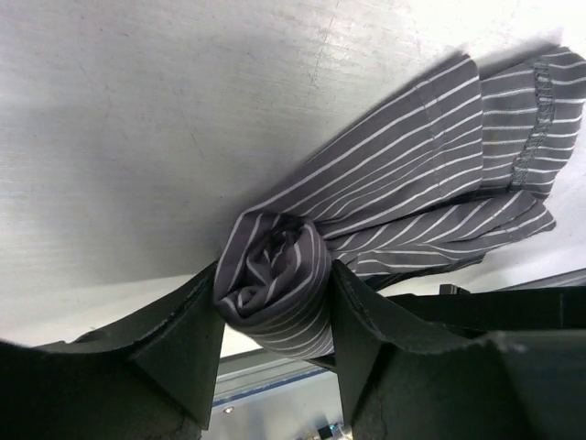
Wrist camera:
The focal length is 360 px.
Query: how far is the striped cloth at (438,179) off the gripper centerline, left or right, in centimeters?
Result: right 6.4 cm
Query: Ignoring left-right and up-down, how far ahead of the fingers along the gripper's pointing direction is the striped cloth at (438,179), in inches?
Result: approximately 1.0 in
